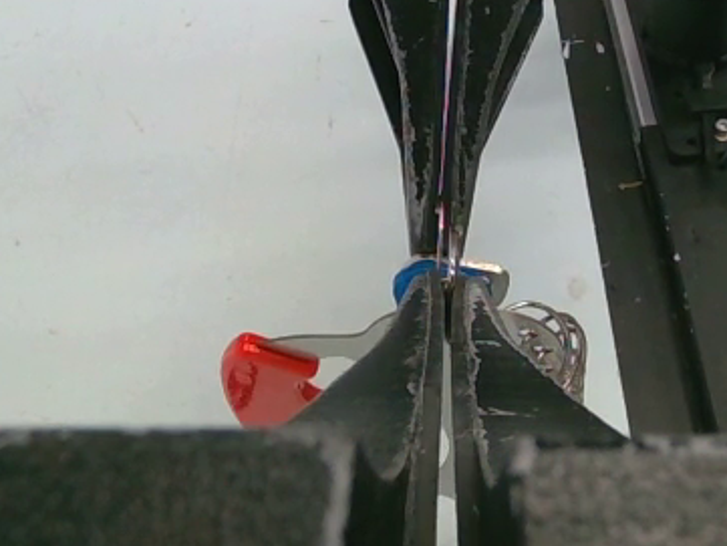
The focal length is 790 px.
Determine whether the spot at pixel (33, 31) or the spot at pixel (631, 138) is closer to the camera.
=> the spot at pixel (631, 138)
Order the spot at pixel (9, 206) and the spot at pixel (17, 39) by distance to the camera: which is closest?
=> the spot at pixel (9, 206)
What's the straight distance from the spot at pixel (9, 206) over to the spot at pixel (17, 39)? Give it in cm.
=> 17.5cm
